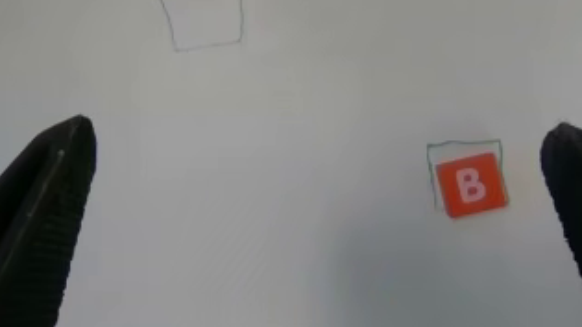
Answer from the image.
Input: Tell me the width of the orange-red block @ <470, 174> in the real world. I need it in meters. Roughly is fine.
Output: 0.03 m.
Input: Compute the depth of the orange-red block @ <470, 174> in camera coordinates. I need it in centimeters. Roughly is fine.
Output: 32 cm.
